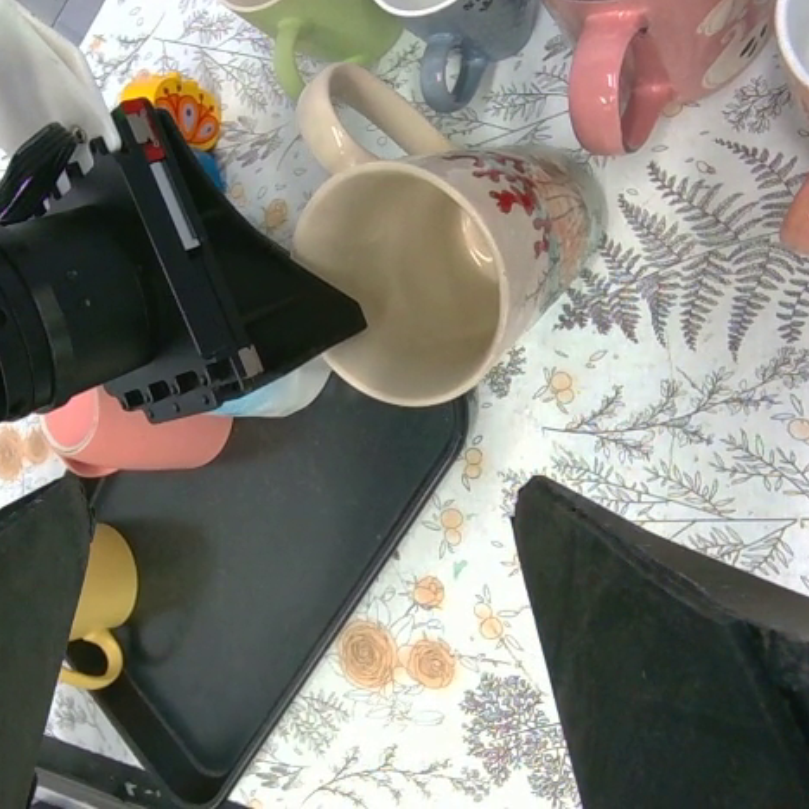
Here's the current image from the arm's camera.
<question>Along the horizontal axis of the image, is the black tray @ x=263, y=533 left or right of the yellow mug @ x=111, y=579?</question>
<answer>Right</answer>
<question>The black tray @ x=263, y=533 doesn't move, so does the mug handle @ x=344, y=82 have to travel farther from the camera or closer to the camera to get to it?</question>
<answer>Farther</answer>
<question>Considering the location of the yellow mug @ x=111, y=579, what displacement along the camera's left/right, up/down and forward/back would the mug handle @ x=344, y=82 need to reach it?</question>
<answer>15.2 centimeters left, 25.5 centimeters down, 22.3 centimeters forward</answer>
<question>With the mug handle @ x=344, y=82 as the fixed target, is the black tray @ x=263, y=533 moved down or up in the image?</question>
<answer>Up</answer>
